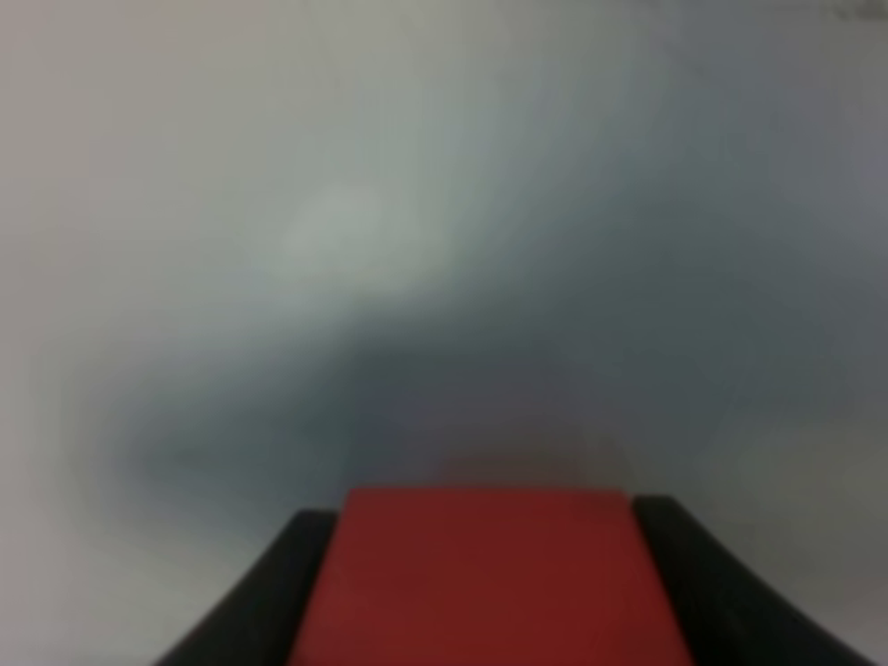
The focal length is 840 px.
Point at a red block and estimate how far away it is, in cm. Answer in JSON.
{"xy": [436, 576], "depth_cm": 9.7}
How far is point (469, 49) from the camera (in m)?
0.117
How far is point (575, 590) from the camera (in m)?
0.096
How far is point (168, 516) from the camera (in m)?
0.137
